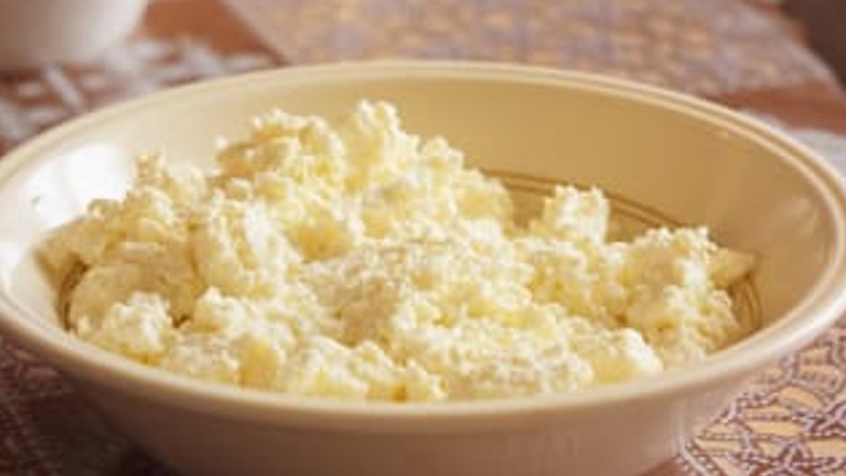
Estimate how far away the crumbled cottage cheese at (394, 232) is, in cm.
76.4
